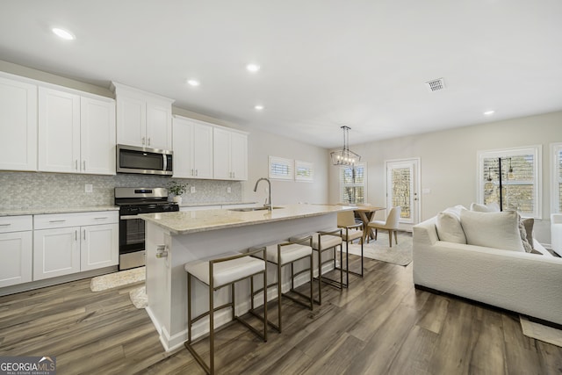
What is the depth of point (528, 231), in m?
2.74
